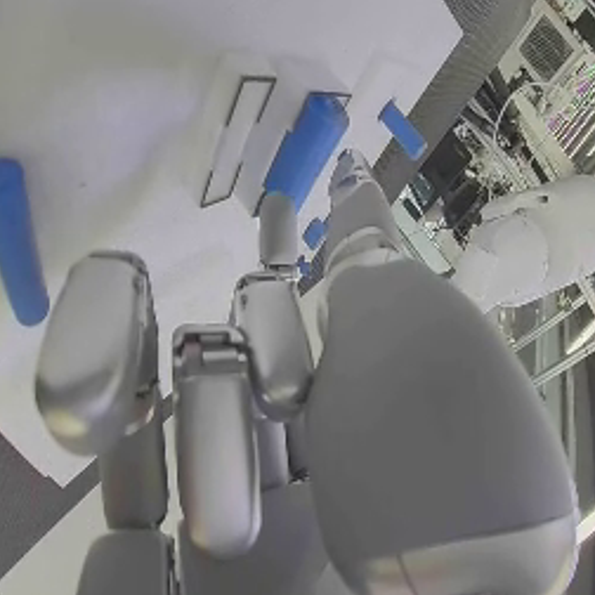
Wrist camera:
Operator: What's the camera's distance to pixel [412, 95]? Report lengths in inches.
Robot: roughly 10.9 in
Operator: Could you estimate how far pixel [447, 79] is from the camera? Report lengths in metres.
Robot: roughly 0.335 m
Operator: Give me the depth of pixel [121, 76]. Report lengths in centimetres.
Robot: roughly 8.1 cm
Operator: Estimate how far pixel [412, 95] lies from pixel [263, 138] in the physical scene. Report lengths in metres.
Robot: roughly 0.215 m
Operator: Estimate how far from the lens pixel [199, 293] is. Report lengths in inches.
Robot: roughly 9.0 in
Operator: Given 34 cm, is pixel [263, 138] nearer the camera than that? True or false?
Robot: true
